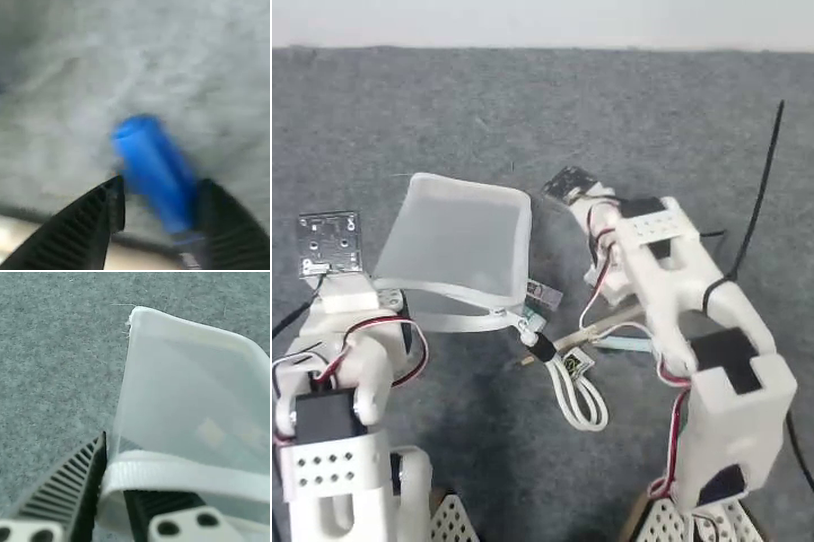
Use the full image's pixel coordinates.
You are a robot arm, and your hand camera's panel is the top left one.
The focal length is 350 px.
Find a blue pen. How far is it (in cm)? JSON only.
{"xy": [153, 160], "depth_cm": 10.7}
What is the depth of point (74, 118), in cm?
10.9
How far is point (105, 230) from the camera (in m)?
0.106
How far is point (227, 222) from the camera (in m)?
0.101
